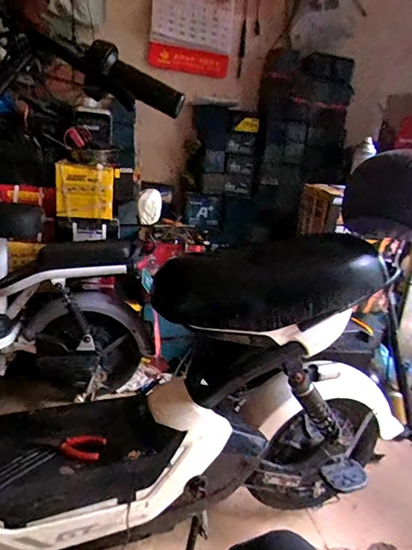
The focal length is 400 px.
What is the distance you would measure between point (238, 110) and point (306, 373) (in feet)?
4.882

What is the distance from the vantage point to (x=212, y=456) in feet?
2.618

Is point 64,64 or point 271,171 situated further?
point 271,171

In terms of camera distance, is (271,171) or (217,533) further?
(271,171)

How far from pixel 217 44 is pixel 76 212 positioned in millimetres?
1070

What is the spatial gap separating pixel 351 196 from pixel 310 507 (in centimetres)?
86.3

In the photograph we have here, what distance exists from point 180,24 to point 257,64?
1.365 ft

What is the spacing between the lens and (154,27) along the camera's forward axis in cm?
179.9

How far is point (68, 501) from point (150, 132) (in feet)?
5.176

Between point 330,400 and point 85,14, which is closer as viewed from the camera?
point 330,400

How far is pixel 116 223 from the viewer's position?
1518 mm

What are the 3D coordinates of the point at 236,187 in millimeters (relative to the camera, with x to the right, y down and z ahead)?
(159, -451, 2094)

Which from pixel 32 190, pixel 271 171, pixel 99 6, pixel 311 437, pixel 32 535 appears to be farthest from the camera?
pixel 271 171

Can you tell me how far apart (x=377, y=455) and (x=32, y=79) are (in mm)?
1865

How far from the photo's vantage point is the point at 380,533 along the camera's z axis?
1097mm

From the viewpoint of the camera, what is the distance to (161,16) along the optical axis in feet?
5.795

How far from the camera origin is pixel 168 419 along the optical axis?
804mm

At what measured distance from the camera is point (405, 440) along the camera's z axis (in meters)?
1.503

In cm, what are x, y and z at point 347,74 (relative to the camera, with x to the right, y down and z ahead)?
(61.6, -87.6, 176.1)

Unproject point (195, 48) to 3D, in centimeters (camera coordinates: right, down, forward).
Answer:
(-4.6, -103.1, 184.0)

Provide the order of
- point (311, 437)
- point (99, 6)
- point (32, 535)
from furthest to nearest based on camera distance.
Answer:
point (99, 6)
point (311, 437)
point (32, 535)

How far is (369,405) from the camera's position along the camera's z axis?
1.016 metres

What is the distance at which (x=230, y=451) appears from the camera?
35.14 inches
